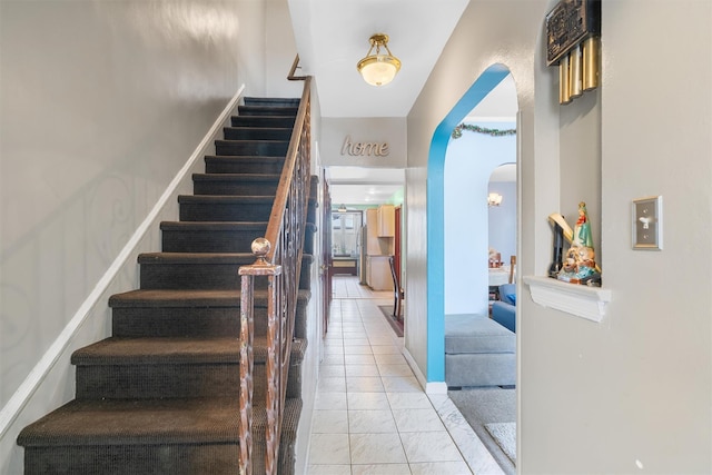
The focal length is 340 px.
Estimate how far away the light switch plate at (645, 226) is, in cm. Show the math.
Opposite edges: (647, 197), (647, 249)
Real span ~ 13.2 cm
Apparent span = 249 - 197 = 52 px
Distance from the camera = focal length * real span / apparent span = 340 * 13.2 / 52 = 86.3 cm
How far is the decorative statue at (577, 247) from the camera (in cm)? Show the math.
Opposite edges: (582, 201), (582, 285)
Real span ~ 28.4 cm
Apparent span = 285 - 201 = 84 px
Distance from the camera = focal length * real span / apparent span = 340 * 28.4 / 84 = 115.0 cm
